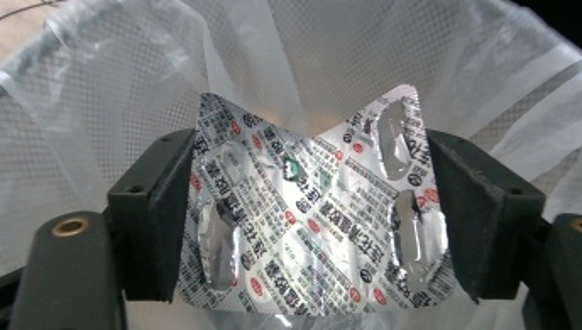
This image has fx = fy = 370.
> Which of the point at 454,63 or the point at 498,9 is the shorter distance from the camera? Answer in a sentence.
Of the point at 454,63 and the point at 498,9, the lower depth value goes to the point at 498,9.
> When you look at this picture and think about how far things are from the camera, which would you say is nearer, the lined bin located at 97,85 or the point at 278,83? Answer in a sentence.
In the depth comparison of the lined bin located at 97,85 and the point at 278,83, the closer one is the lined bin located at 97,85.
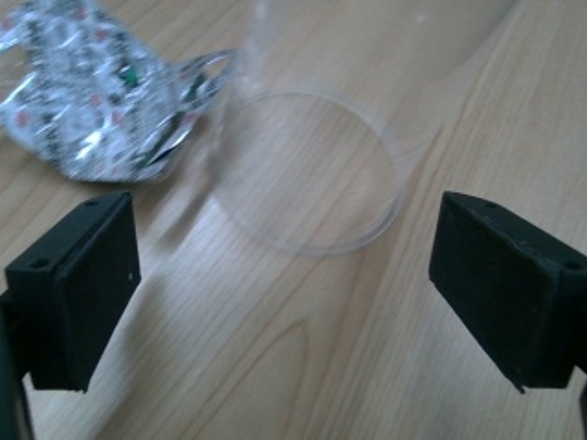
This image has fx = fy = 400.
> When you look at this picture and think about how far things are from the camera, which would you say is nearer, the point at 564,228 or the point at 332,402? Answer in a sentence.
In the depth comparison of the point at 564,228 and the point at 332,402, the closer one is the point at 332,402.
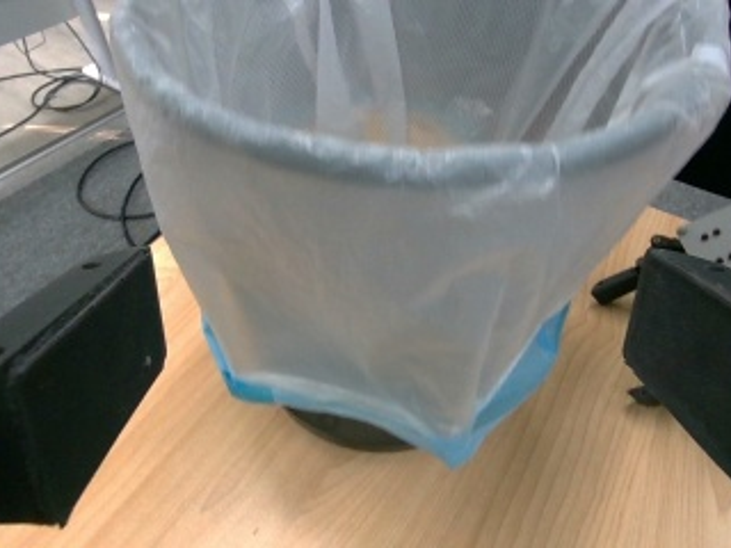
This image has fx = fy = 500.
> When you look at this picture and think about how far things are from the camera, which would you say is nearer, the point at 28,238 or the point at 531,508? Answer in a sentence.
In the depth comparison of the point at 28,238 and the point at 531,508, the closer one is the point at 531,508.
